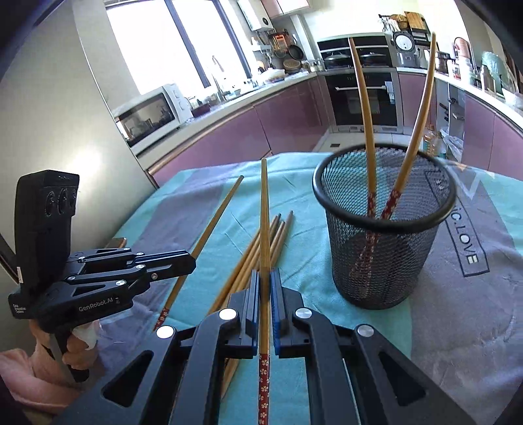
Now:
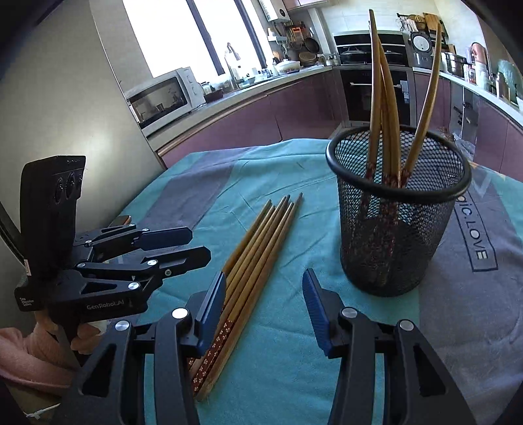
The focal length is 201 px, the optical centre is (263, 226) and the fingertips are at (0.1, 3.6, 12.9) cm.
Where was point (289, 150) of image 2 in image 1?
[277, 166]
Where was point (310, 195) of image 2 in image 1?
[301, 212]
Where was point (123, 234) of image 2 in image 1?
[117, 255]
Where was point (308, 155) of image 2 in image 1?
[296, 171]
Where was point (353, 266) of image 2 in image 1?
[345, 283]
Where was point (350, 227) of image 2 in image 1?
[339, 247]
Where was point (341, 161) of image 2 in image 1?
[327, 189]
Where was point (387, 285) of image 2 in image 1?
[378, 299]
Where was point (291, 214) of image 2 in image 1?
[283, 233]
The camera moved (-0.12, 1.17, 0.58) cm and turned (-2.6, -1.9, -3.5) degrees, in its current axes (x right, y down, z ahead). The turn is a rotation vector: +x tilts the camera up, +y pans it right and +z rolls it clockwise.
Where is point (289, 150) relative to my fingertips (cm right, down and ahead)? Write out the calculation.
In image 1: (277, 166)
Lens distortion: small
Corrected for the turn = (277, 166) rotated by (2.6, 1.9, 3.5) degrees = (288, 157)
Shift in y = 157 - 150 = 7 px, too small to triangulate
Depth by eye ~ 29.7 cm
Right of the camera ~ 4.1 cm
Down from the camera ~ -11.8 cm
Offset = (right, down, depth) - fingertips = (4.1, -11.8, 29.7) - (0.1, 3.6, 12.9) = (4.0, -15.4, 16.8) cm
Would closing now pinch that exact spot? no
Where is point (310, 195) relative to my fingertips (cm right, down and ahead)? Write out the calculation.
In image 1: (301, 212)
Lens distortion: too large to triangulate
Depth by eye ~ 21.5 cm
Right of the camera ~ 5.2 cm
Down from the camera ~ -3.4 cm
Offset = (right, down, depth) - fingertips = (5.2, -3.4, 21.5) - (0.1, 3.6, 12.9) = (5.1, -7.0, 8.6) cm
Would closing now pinch that exact spot? no
